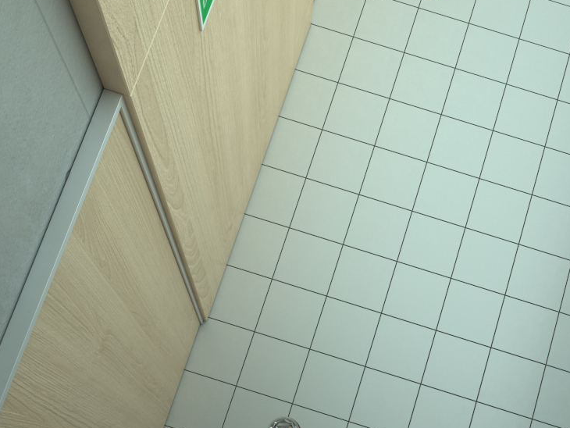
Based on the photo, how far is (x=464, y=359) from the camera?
11.9 feet

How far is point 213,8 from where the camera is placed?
93.4 inches

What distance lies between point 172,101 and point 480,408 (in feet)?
7.78

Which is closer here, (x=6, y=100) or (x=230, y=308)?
(x=6, y=100)

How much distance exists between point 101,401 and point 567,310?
106 inches

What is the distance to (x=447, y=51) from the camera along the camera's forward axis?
4434 millimetres

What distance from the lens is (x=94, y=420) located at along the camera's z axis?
87.8 inches

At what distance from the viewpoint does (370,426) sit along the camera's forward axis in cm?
344

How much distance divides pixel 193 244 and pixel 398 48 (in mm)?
2168

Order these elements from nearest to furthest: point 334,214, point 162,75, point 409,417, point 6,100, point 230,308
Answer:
point 6,100 < point 162,75 < point 409,417 < point 230,308 < point 334,214

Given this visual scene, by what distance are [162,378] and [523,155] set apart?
2.52 meters

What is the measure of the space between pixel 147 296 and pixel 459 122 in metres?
2.47

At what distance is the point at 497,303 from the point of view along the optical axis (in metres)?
3.76

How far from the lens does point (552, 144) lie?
4.19 metres

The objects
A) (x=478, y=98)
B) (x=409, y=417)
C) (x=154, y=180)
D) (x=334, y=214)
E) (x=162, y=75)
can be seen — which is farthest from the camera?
(x=478, y=98)

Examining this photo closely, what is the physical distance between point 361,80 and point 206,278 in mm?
1686

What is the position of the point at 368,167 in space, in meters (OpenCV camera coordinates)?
(0.49, -0.26, 4.10)

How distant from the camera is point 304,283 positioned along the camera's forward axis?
3788 millimetres

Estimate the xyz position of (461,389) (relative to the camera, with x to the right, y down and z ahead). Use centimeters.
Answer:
(98, 94, 355)

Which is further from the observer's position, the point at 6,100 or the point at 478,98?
the point at 478,98

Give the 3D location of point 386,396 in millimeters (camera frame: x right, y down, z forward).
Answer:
(556, 974, 3519)

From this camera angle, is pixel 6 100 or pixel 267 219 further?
pixel 267 219

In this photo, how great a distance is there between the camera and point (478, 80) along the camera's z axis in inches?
171
